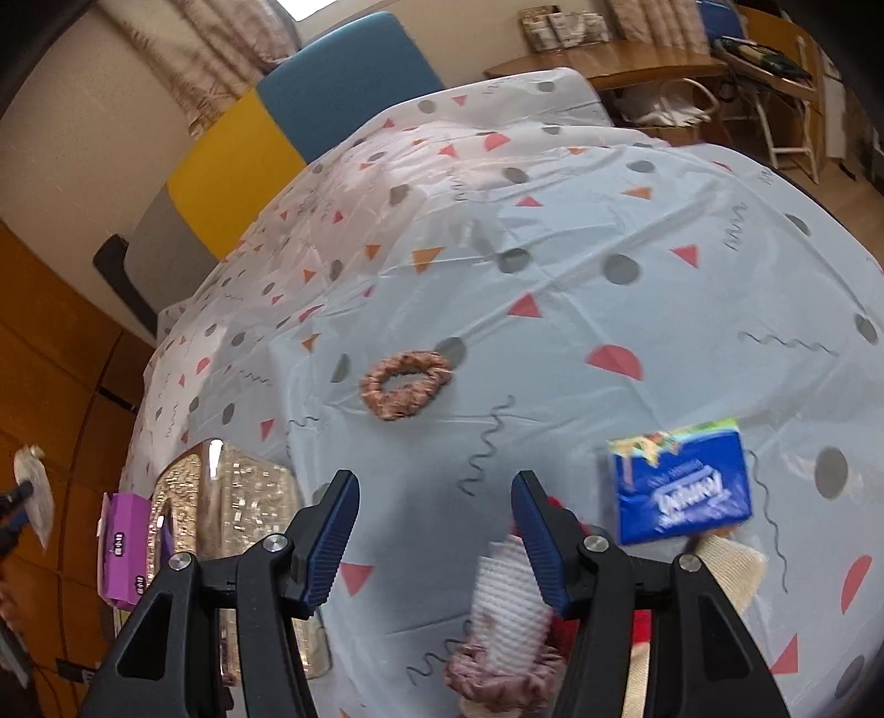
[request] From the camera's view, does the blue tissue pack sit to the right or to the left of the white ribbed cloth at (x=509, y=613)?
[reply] Right
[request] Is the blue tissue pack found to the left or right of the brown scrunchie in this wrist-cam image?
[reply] Right
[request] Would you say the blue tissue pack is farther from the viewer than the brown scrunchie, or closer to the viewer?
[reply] Closer
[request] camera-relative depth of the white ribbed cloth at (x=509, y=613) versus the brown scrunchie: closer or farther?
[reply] Closer
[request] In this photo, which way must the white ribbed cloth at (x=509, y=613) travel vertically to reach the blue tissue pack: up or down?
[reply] Up
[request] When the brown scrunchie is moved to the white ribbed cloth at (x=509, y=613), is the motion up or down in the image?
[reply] Down
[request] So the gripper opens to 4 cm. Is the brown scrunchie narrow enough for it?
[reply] No
